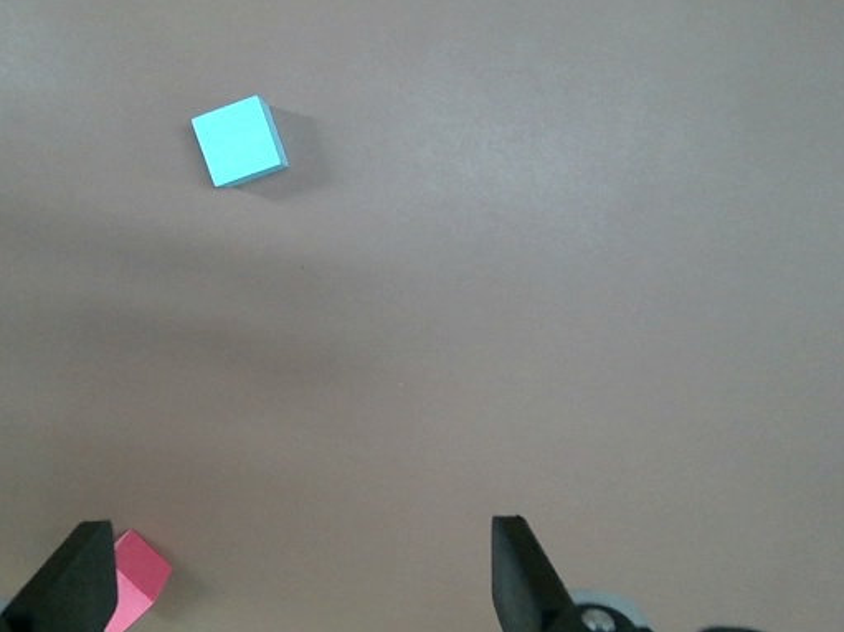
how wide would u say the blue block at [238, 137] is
Roughly 64 millimetres

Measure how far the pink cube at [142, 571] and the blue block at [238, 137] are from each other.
Roughly 426 millimetres

